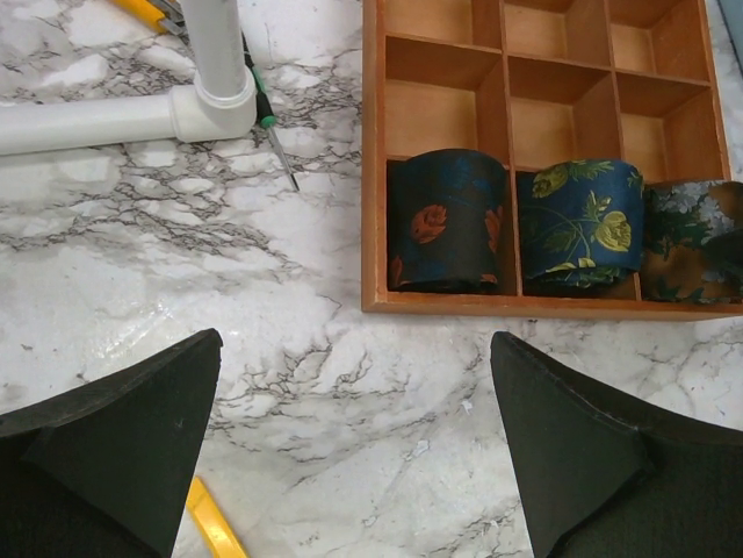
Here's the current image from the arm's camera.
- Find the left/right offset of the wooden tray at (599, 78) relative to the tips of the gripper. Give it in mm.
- Probably 170 mm to the right.
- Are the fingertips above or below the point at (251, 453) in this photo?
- The fingertips appear above the point at (251, 453) in the photo.
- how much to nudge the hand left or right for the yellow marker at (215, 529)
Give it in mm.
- Best guess: 84 mm to the left.
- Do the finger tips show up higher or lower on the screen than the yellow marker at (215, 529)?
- In the picture, the finger tips appear higher than the yellow marker at (215, 529).
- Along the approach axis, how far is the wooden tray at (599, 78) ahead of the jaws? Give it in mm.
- The wooden tray at (599, 78) is 243 mm ahead.
